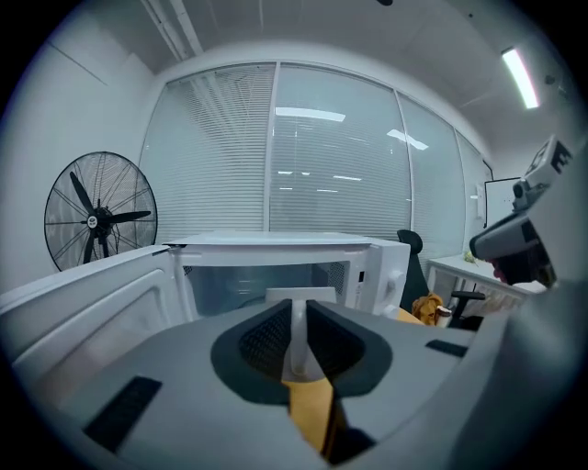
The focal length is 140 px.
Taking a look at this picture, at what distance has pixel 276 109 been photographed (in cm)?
75.2

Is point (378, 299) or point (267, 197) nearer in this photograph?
point (378, 299)

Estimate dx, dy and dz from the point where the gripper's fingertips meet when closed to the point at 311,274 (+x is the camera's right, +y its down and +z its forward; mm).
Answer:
(42, 71, 315)

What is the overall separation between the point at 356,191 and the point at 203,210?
999 mm

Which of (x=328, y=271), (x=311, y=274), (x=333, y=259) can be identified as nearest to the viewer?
(x=333, y=259)

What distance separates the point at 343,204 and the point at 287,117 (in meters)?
0.698

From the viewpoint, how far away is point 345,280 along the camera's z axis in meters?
0.254

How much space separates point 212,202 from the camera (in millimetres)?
767

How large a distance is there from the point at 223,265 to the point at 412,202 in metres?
1.308

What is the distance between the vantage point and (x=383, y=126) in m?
0.836

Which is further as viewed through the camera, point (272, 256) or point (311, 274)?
point (311, 274)

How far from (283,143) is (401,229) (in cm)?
105.5

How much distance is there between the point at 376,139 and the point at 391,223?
656 mm

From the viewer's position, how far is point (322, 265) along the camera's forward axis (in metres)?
0.356

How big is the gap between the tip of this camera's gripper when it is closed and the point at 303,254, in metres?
0.108

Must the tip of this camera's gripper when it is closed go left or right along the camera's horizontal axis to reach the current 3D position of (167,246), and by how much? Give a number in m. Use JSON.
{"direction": "left", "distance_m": 0.181}

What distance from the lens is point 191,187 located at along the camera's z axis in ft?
2.432

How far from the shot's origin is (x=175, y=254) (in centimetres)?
15.8

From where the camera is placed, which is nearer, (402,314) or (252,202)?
(402,314)

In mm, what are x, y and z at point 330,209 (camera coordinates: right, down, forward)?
(218, -159, 860)

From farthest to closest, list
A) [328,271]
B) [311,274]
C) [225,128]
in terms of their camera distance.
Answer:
[225,128], [311,274], [328,271]

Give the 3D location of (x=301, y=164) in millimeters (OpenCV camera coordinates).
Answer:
(36, -439, 815)

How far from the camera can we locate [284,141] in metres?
0.787

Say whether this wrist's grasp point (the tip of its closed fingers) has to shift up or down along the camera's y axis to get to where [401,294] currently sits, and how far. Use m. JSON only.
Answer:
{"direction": "down", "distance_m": 0.084}

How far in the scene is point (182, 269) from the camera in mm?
167

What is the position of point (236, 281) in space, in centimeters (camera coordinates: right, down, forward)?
(-20.3, 16.1, 44.1)

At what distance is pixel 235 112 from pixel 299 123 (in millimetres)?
447
